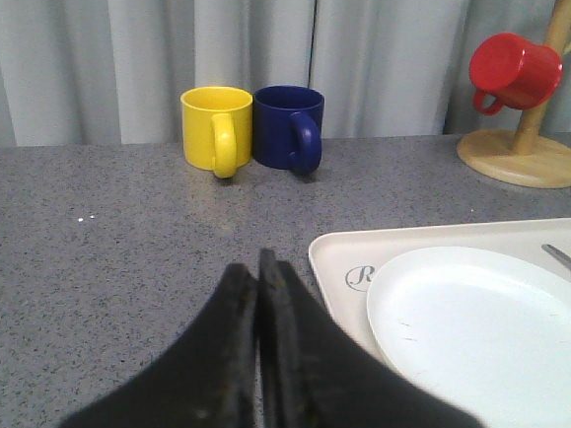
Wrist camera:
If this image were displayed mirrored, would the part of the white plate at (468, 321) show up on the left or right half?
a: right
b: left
b
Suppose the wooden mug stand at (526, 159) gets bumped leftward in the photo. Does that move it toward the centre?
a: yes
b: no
a
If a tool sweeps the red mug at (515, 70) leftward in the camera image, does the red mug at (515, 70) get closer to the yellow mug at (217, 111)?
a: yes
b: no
a
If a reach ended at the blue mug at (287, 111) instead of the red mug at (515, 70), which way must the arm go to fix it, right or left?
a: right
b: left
a
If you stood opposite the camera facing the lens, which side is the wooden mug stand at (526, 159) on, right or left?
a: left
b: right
a
